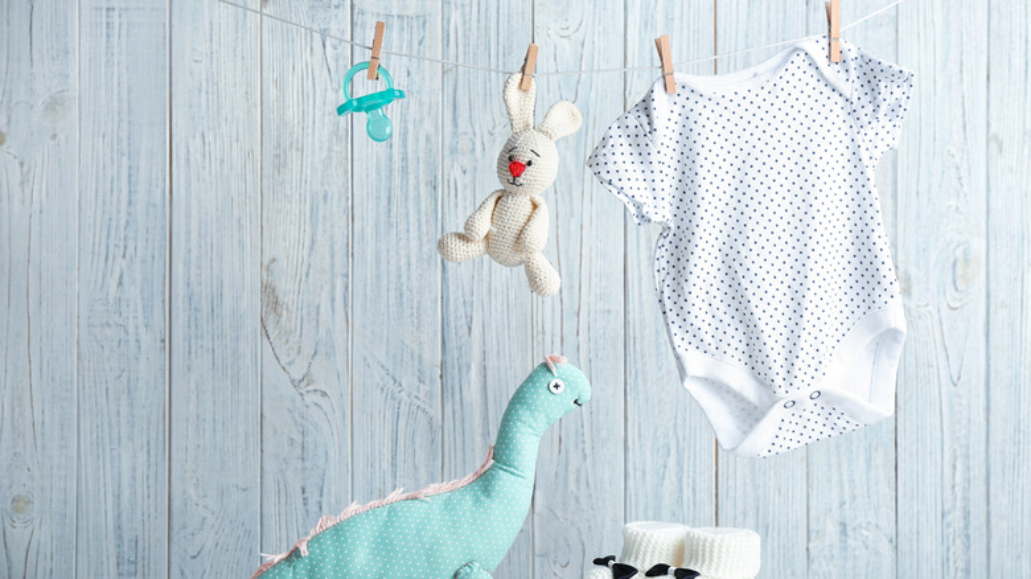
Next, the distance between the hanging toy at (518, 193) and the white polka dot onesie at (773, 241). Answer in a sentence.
I get 0.23 m.
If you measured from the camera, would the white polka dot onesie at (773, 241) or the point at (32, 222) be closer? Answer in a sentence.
That's the white polka dot onesie at (773, 241).
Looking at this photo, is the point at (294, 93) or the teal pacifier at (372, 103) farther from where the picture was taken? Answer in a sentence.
The farther one is the point at (294, 93).
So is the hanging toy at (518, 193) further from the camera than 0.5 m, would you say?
Yes.
